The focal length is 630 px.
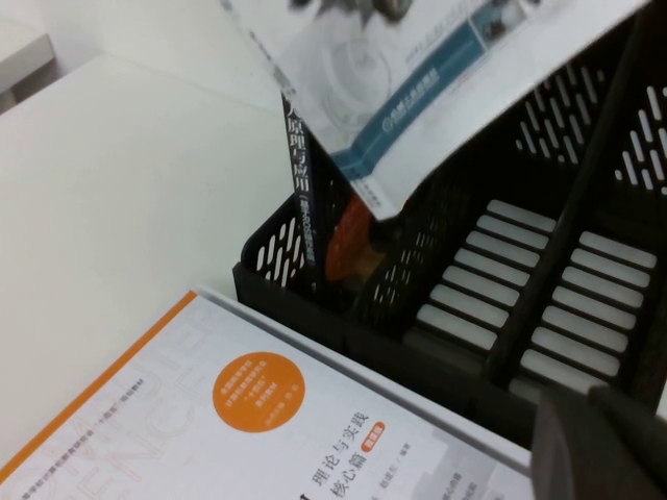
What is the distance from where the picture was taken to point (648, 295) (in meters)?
0.479

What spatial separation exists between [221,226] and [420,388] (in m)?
0.243

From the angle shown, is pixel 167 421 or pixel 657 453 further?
pixel 167 421

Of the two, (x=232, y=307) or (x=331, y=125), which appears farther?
(x=232, y=307)

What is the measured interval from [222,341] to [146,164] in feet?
0.895

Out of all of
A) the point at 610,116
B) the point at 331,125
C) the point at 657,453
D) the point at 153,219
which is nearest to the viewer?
the point at 657,453

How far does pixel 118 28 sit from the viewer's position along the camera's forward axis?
705 millimetres

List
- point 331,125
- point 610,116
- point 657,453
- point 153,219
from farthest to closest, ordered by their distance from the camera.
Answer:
point 153,219
point 610,116
point 331,125
point 657,453

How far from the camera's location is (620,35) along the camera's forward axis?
431 mm

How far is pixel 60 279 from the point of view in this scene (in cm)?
49.1

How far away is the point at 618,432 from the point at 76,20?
781 mm

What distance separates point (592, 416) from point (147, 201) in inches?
19.56

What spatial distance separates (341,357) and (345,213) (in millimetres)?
103

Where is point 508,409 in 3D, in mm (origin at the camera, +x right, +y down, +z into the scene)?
(92, 76, 331)

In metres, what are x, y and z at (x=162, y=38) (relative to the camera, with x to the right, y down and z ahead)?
(-0.180, -0.241, 0.679)

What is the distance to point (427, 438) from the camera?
1.067ft

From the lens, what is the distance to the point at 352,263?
459mm

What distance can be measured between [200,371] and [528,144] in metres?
0.327

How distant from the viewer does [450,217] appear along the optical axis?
1.598 feet

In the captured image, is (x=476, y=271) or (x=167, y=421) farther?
(x=476, y=271)

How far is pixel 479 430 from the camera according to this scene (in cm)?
33.4

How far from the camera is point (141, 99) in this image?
25.54 inches

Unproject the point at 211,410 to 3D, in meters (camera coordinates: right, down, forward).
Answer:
(-0.064, 0.079, 0.339)
